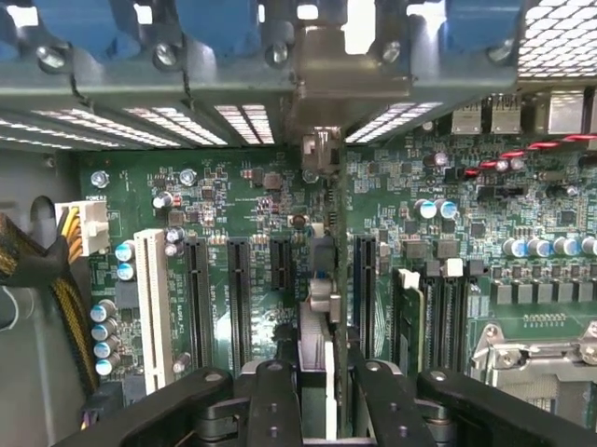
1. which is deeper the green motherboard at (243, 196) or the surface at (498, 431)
the green motherboard at (243, 196)
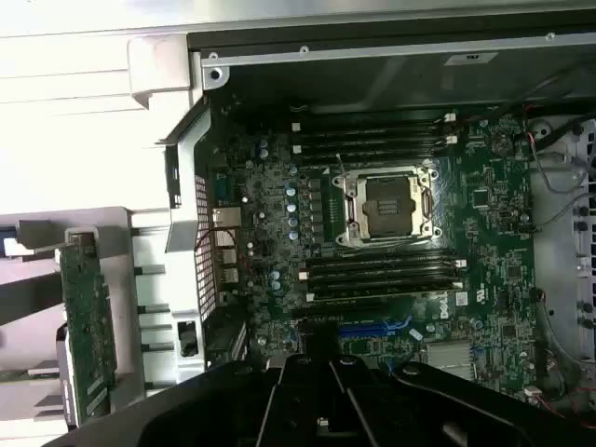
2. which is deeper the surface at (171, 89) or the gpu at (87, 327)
the gpu at (87, 327)
